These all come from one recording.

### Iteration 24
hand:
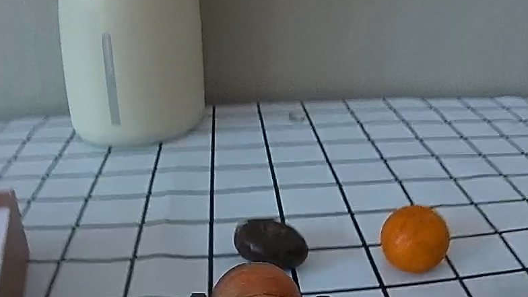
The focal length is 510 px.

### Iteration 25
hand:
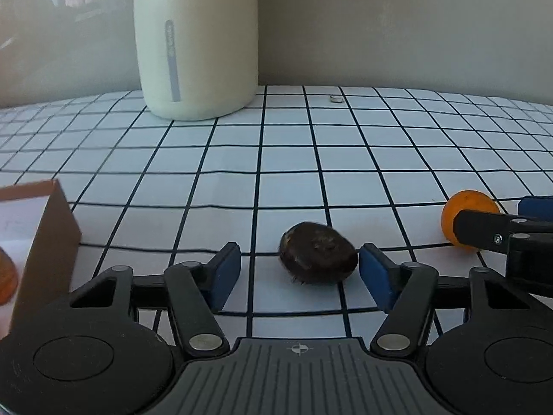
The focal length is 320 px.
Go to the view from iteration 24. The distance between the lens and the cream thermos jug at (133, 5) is fifteen inches.
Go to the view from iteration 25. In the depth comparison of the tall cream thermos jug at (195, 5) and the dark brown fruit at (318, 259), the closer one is the dark brown fruit.
